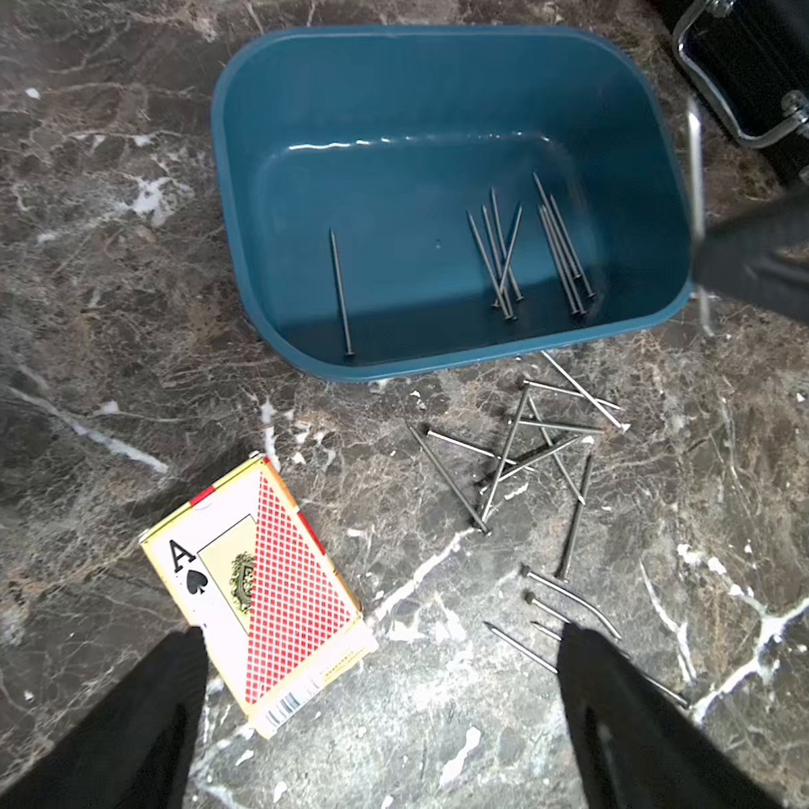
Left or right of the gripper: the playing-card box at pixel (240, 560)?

Left

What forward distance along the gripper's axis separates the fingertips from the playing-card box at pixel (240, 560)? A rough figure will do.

Roughly 10cm

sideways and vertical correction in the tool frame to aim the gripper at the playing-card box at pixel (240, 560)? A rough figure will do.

7cm to the left, then 8cm down

